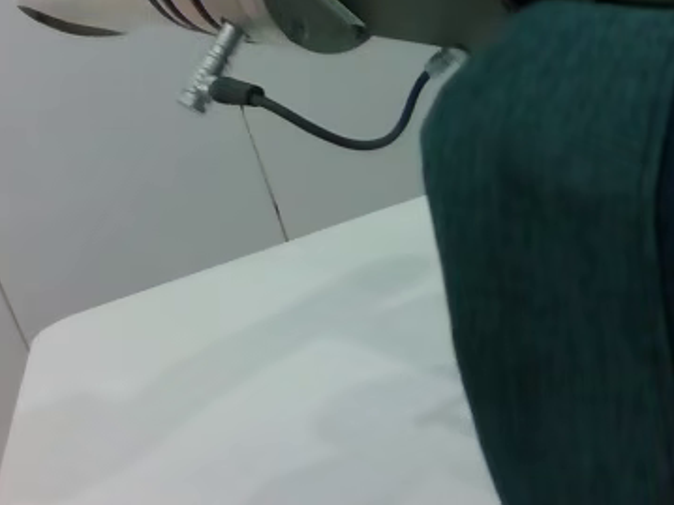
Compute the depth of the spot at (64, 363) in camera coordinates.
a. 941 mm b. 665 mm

b.

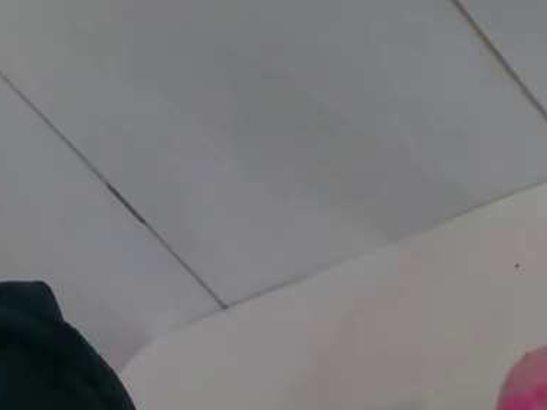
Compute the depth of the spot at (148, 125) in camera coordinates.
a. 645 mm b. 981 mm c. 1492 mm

a.

